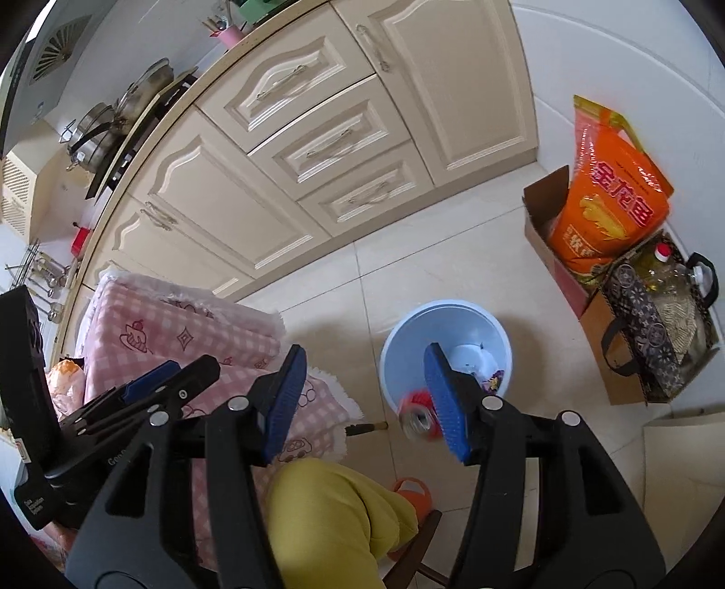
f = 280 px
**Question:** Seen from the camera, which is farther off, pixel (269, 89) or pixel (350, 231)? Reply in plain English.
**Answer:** When pixel (269, 89) and pixel (350, 231) are compared by camera distance, the farther is pixel (350, 231).

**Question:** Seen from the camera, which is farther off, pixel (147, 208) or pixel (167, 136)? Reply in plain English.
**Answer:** When pixel (147, 208) and pixel (167, 136) are compared by camera distance, the farther is pixel (147, 208).

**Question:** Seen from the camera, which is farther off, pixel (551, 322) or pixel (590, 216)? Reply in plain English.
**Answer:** When pixel (551, 322) and pixel (590, 216) are compared by camera distance, the farther is pixel (551, 322).

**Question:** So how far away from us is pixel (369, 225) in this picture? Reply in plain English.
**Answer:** The z-distance from the camera to pixel (369, 225) is 997 mm.

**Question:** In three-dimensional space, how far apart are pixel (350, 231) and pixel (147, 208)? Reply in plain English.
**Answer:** In the real scene, pixel (350, 231) and pixel (147, 208) are separated by 738 mm, point to point.

